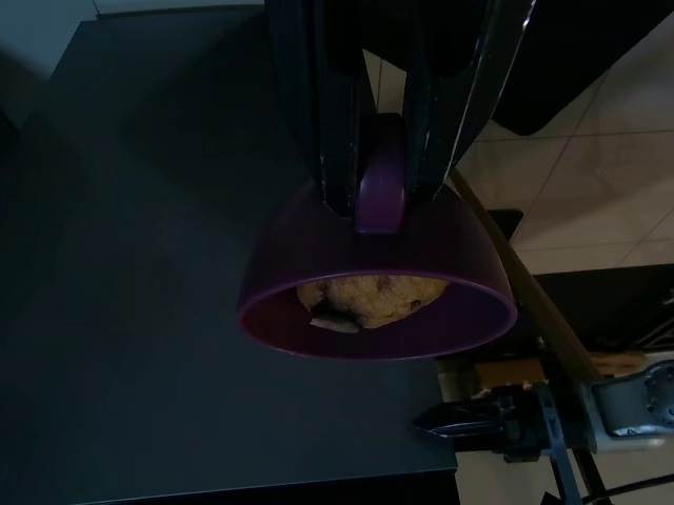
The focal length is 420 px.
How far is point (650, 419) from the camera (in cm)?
33.9
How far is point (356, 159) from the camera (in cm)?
8.0
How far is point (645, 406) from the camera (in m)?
0.344
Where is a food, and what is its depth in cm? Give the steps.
Position in the image: (344, 304)
Edges: (305, 307), (435, 298)
Size in pixels = √((435 − 305)² + (307 − 298)²) = 130 px
True size ≈ 4.9 cm
Distance = focal length × true size / size in pixels = 420 × 4.9 / 130 = 15.8 cm
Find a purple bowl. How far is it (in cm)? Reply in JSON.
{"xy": [440, 242], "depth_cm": 9.6}
